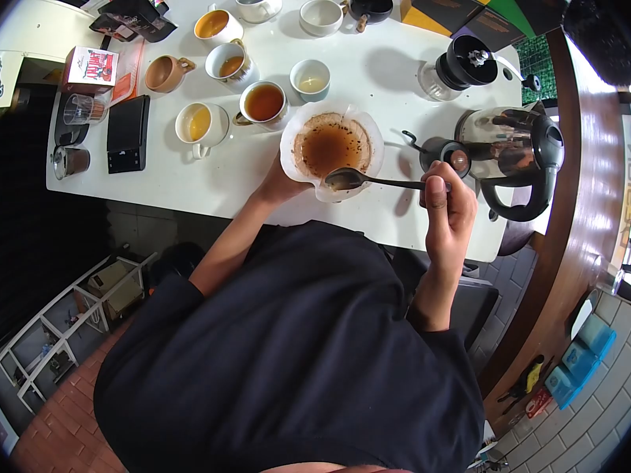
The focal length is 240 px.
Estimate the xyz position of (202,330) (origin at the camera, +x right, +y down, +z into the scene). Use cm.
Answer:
(-10.2, 8.5, 19.0)

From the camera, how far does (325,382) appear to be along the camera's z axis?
16.8 centimetres

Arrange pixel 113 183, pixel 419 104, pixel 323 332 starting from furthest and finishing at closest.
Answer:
1. pixel 113 183
2. pixel 419 104
3. pixel 323 332

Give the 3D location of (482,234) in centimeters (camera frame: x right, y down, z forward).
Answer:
(39.2, -0.4, 47.2)

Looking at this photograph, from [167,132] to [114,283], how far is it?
1.359 metres

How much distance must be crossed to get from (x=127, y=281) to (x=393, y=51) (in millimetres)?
1845

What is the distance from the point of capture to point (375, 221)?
1.540ft

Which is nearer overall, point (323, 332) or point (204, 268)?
point (323, 332)

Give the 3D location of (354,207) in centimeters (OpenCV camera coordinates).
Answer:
(7.6, -5.6, 46.7)

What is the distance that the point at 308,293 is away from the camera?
0.834 feet

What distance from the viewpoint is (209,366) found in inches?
6.29

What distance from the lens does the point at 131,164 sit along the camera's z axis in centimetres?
42.7

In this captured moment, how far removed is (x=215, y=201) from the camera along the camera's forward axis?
1.533ft

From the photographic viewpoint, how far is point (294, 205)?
0.465 meters

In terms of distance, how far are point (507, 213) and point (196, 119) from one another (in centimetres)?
63.4

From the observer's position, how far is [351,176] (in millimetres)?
254

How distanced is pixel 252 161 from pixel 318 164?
0.204 metres

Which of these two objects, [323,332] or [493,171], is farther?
[493,171]

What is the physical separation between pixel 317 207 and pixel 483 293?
2.056 feet

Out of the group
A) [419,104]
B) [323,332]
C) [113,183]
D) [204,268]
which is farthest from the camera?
[113,183]

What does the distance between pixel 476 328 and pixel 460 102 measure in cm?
72.6

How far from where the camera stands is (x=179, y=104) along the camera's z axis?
0.411m

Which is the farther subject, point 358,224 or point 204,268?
point 358,224
